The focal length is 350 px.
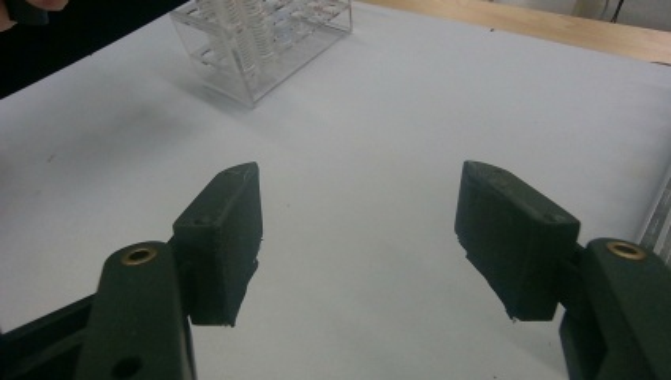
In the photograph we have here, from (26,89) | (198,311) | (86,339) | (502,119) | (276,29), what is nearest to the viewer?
(86,339)

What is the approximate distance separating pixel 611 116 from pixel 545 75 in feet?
0.21

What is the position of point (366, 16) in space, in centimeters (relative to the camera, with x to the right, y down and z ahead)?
(3.7, -20.3, 40.1)

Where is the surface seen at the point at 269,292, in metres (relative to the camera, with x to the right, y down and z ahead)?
(-0.039, 0.061, 0.205)

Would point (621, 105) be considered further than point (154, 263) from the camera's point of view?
Yes

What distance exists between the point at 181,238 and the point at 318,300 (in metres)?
0.14

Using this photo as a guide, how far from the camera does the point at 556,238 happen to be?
0.233ft

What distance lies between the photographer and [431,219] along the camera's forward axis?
0.733 feet

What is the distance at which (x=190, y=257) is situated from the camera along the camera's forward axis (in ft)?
0.23

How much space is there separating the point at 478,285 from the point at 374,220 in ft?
0.24

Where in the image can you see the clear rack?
(261, 40)

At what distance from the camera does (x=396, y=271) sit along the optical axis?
0.671 feet

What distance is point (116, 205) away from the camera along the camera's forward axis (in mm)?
263

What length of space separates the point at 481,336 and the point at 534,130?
0.17 m

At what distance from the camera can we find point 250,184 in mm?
93

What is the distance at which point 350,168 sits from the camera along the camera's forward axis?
0.848 feet

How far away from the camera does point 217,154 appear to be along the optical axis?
28.5 cm

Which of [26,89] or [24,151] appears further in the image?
[26,89]
